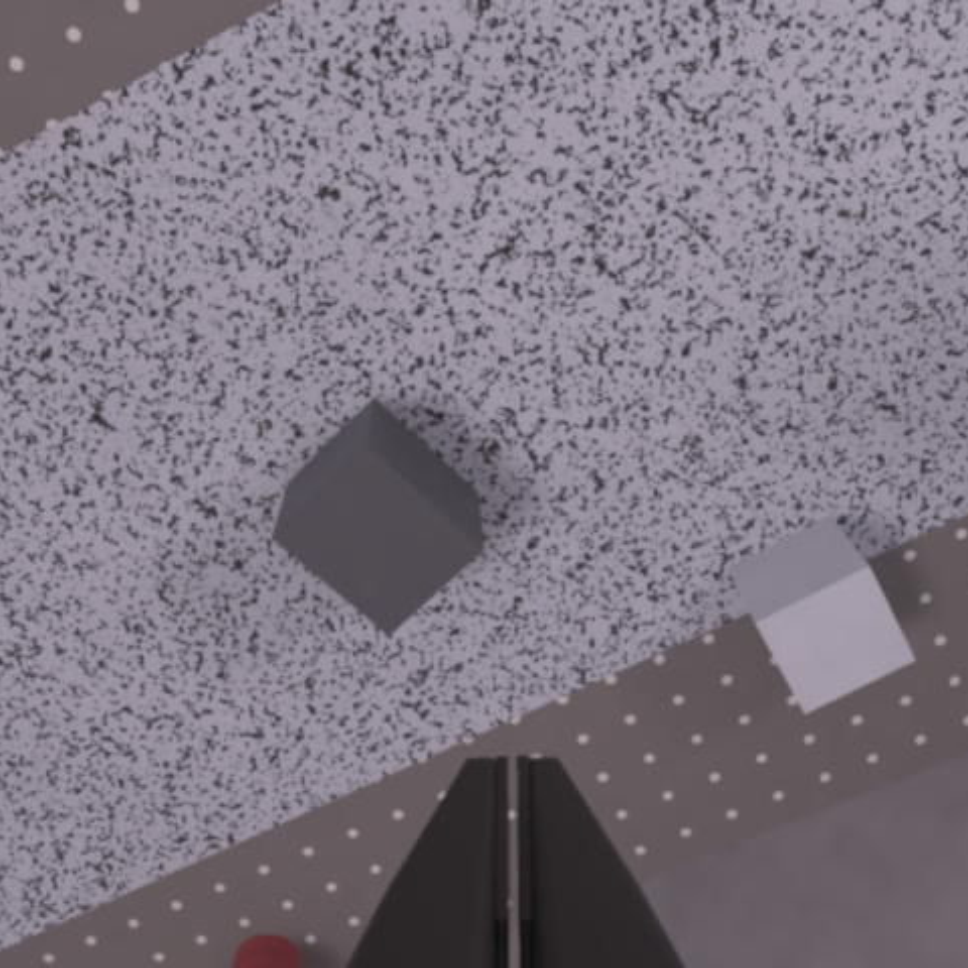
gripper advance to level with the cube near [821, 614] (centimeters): 21.9
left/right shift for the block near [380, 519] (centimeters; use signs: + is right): -4.0
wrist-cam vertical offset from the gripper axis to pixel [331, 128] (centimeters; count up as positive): 6.0
